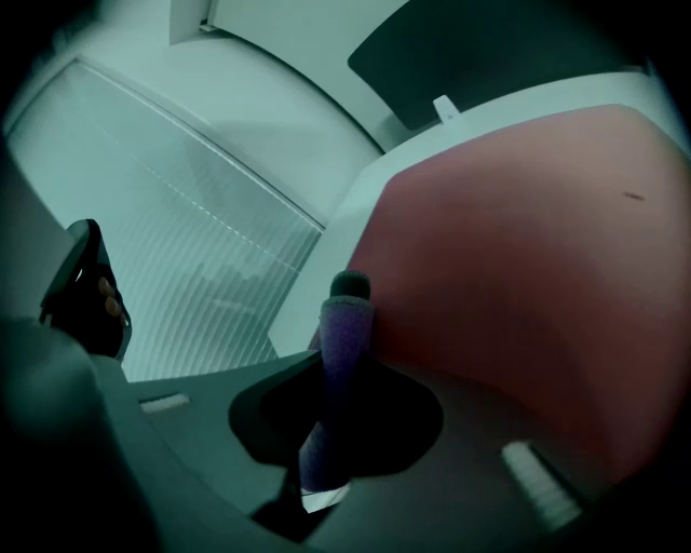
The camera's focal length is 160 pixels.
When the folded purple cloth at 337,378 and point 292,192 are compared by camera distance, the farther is point 292,192.
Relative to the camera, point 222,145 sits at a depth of 308 millimeters.
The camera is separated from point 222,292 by 357 millimeters.
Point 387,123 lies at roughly 448 millimeters from the camera.
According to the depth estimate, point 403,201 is 230 millimeters from the camera.
